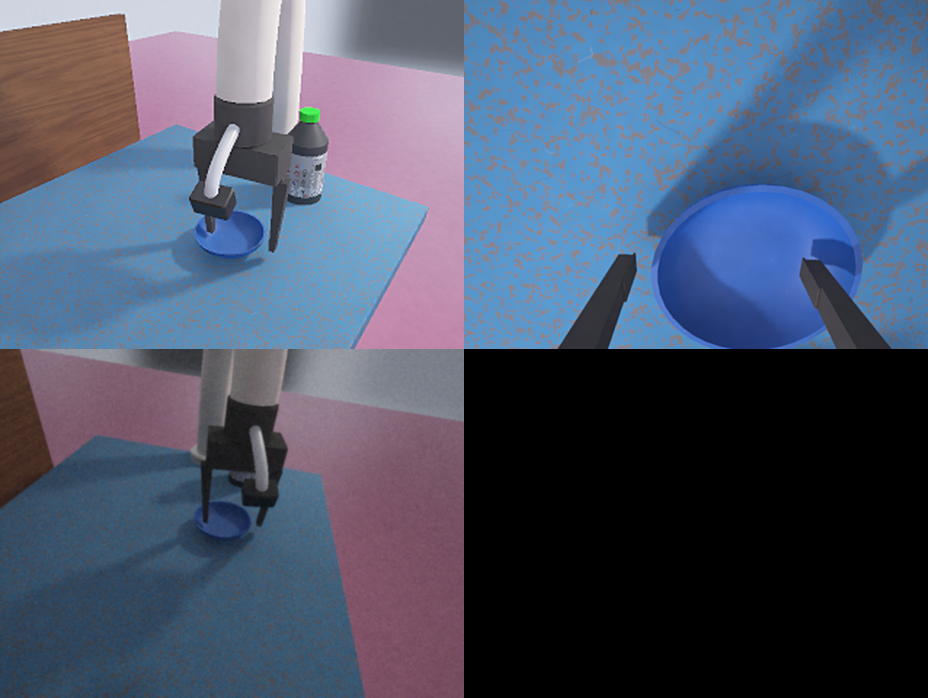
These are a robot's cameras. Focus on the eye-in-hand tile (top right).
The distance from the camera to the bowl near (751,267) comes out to 152 millimetres.
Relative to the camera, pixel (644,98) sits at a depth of 124 millimetres.
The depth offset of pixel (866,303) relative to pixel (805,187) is 26 millimetres.
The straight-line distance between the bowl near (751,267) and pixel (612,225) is 80 millimetres.
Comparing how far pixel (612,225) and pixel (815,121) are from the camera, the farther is pixel (612,225).
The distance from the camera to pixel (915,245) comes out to 150 millimetres.
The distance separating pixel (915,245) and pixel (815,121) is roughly 94 millimetres.
